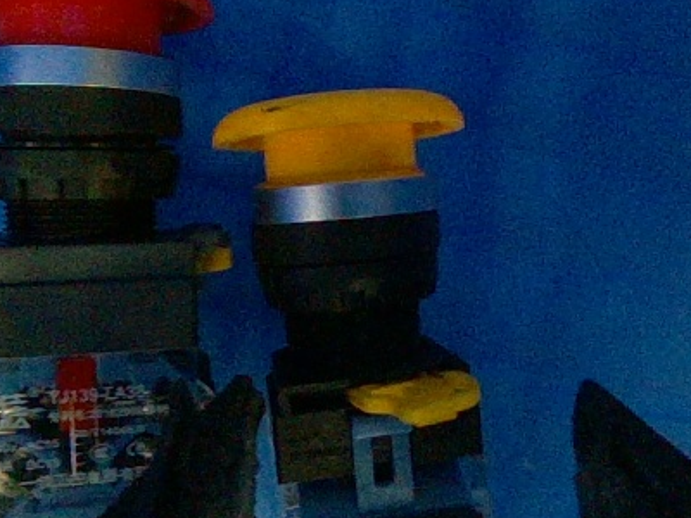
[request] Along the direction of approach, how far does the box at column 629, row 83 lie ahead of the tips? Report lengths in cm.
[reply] 8.0 cm.
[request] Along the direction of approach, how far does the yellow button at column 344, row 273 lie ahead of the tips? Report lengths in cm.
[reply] 1.5 cm.
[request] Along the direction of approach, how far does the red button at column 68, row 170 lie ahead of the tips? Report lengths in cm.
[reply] 1.6 cm.
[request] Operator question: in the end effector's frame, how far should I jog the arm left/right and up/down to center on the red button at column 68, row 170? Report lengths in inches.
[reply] Left: 1.9 in and up: 1.2 in.
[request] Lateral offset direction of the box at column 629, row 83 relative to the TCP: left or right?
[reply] Right.
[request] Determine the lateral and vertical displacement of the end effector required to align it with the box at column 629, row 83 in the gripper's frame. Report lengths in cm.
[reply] Right: 5.6 cm and up: 2.3 cm.
